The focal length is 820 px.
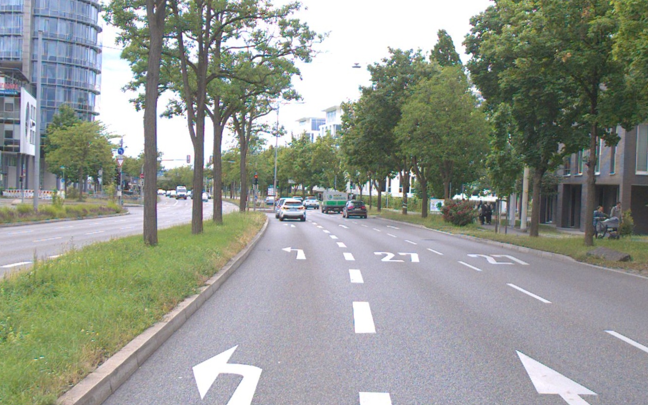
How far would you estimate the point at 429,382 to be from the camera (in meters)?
6.83

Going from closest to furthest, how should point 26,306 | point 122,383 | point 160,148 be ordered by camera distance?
point 122,383
point 26,306
point 160,148

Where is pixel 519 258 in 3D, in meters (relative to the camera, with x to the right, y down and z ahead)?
(5.62, 1.54, 23.49)

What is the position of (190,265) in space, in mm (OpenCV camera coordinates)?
(-2192, 983, 13390)

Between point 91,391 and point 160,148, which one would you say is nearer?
point 91,391

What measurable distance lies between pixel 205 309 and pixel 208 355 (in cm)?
338

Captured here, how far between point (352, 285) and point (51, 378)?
930 centimetres

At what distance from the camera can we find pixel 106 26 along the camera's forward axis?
26273 mm

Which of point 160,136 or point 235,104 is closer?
point 160,136

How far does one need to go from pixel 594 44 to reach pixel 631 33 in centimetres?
769

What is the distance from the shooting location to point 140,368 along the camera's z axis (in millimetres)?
7127

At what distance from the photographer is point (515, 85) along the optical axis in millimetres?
31167

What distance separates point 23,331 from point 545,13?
20.2 m

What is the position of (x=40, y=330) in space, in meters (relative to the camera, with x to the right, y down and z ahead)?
(-2.46, 1.06, 7.11)

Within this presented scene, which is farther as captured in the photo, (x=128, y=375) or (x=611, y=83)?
(x=611, y=83)

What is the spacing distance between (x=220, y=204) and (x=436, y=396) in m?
30.8

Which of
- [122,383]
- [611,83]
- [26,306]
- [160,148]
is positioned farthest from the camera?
[611,83]

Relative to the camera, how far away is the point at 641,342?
903 cm

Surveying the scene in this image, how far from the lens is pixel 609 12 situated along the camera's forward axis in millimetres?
23562

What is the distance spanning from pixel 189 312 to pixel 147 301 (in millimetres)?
719

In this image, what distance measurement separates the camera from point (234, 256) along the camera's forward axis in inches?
760

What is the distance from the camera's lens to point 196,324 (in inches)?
382

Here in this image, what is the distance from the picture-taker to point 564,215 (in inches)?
2230
